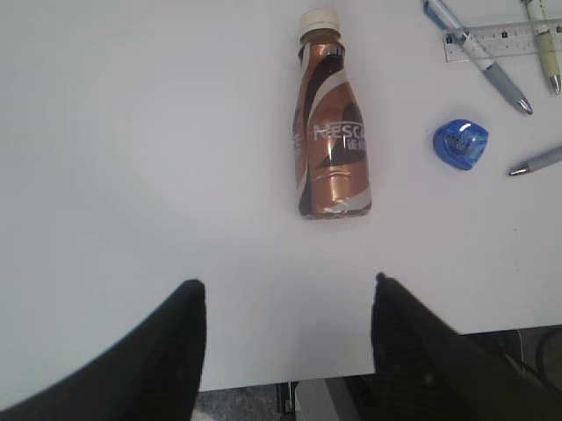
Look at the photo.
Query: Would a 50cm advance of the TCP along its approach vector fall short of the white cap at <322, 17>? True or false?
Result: false
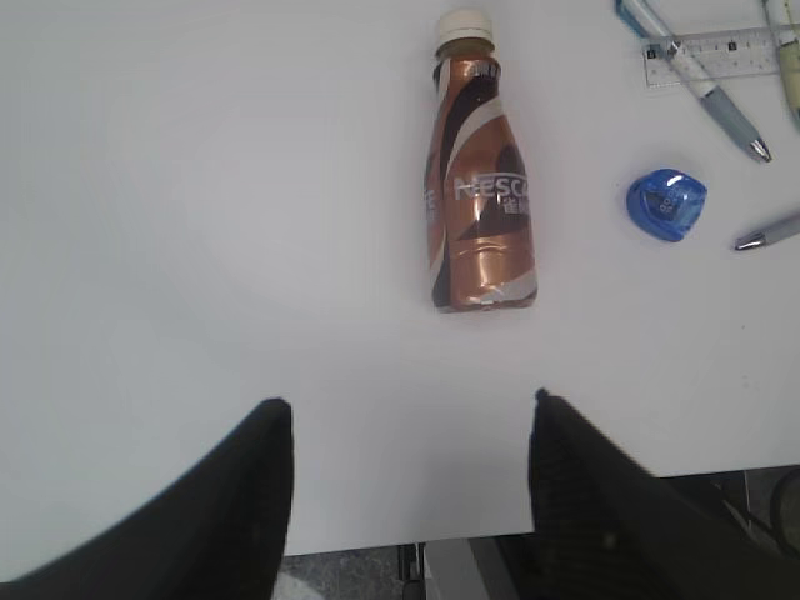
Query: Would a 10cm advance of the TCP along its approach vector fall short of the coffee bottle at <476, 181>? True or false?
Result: true
